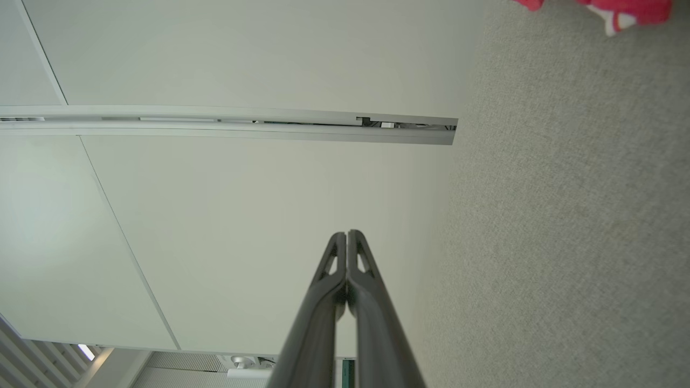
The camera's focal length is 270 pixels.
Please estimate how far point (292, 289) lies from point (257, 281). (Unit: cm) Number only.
11.9
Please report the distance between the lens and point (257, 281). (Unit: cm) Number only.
88.2
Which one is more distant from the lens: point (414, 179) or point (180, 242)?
point (180, 242)
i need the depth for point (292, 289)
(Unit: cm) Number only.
89.5
